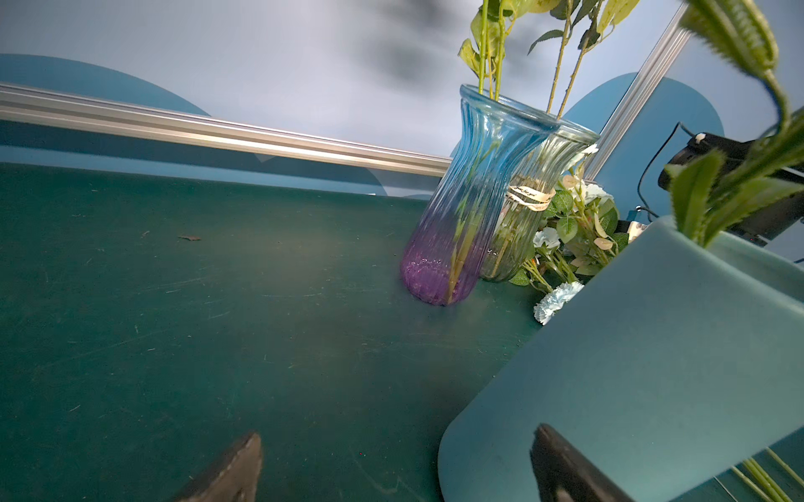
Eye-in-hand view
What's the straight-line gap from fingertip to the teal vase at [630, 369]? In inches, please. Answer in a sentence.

The teal vase at [630, 369] is 3.5 inches away.

